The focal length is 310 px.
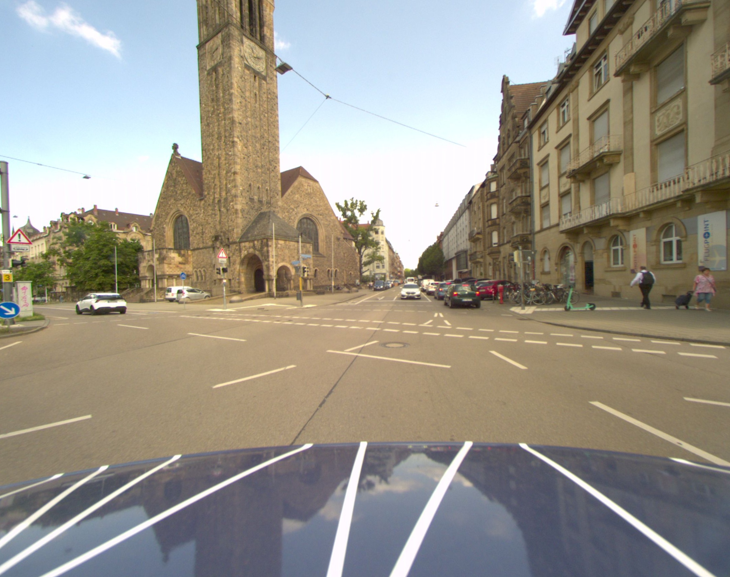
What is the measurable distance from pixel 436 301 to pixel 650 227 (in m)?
15.3

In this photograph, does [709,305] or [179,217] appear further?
[179,217]

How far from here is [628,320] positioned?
474 inches

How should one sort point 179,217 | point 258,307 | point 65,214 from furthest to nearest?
point 65,214
point 179,217
point 258,307

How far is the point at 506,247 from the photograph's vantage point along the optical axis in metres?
38.1

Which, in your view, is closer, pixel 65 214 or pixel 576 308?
pixel 576 308

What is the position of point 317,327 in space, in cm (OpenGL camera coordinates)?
(-194, -155, -1247)

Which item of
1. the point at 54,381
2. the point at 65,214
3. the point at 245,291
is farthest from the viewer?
the point at 65,214

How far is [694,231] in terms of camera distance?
500 inches

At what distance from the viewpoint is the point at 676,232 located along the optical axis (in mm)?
13815

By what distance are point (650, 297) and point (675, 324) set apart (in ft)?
8.25

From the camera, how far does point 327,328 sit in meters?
12.1

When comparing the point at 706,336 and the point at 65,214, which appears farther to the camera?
the point at 65,214

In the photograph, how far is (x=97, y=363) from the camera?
7.17m

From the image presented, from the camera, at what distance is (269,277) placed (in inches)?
1335

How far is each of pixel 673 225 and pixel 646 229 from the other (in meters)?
1.62

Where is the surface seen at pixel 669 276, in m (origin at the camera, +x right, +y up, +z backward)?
(13.64, 0.54, -13.98)

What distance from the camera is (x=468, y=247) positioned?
207 ft

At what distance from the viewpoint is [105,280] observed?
45.4 m

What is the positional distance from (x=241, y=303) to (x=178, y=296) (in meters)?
10.2

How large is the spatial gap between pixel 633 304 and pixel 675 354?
11.2 m

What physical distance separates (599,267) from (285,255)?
94.8ft

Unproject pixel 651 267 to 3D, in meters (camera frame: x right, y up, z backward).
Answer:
(13.79, 1.00, -15.06)
